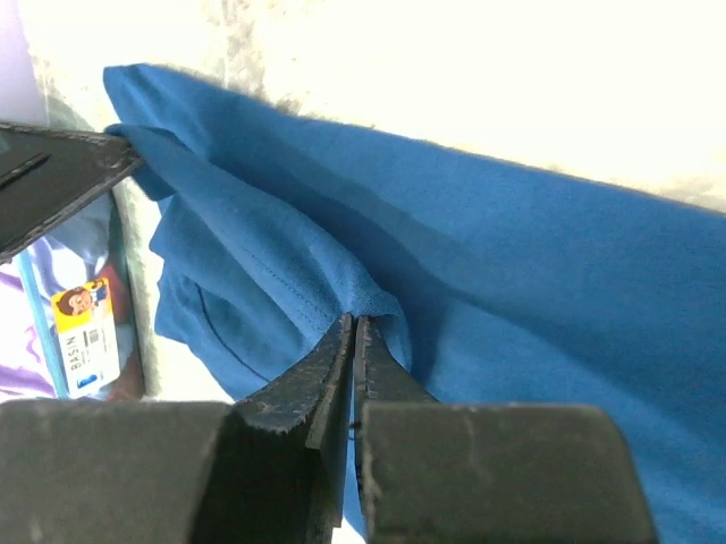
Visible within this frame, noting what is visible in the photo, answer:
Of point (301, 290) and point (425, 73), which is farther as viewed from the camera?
point (301, 290)

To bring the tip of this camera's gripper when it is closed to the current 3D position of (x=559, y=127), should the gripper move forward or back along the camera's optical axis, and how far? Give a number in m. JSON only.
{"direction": "back", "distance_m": 0.020}

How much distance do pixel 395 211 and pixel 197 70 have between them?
157 millimetres

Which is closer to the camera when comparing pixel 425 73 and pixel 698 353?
pixel 698 353

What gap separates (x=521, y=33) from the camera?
0.421 feet

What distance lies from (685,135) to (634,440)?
3.50 inches

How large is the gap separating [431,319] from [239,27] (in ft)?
0.540

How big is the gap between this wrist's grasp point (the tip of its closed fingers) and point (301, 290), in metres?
0.034

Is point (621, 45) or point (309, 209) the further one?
point (309, 209)

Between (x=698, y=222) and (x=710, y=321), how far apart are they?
2.6 cm

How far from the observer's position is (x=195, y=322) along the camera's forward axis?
0.304 m

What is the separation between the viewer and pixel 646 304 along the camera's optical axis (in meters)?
0.122

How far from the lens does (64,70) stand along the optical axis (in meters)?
0.386

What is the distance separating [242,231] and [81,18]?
0.278 metres

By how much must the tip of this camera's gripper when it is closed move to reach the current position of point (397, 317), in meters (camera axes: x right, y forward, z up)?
(0.014, 0.007, 0.002)

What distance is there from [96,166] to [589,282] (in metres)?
0.204

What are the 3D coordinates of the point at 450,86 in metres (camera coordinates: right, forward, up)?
(0.026, 0.148, 0.061)

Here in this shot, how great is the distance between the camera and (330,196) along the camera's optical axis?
7.41 inches

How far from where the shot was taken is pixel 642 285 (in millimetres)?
120

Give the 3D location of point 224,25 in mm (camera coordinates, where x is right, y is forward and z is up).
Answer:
(-73, 219, 121)

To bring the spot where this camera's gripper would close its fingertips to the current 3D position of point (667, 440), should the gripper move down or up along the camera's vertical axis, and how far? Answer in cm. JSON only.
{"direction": "down", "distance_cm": 3.1}

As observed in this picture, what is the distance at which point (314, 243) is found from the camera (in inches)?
6.82

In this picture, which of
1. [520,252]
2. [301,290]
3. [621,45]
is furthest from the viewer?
[301,290]

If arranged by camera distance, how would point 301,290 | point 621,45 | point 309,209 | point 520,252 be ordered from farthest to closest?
1. point 309,209
2. point 301,290
3. point 520,252
4. point 621,45

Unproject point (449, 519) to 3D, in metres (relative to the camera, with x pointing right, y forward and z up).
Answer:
(0.005, 0.029, -0.016)

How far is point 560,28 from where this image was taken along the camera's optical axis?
0.398 ft

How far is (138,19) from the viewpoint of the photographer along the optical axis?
0.272 meters
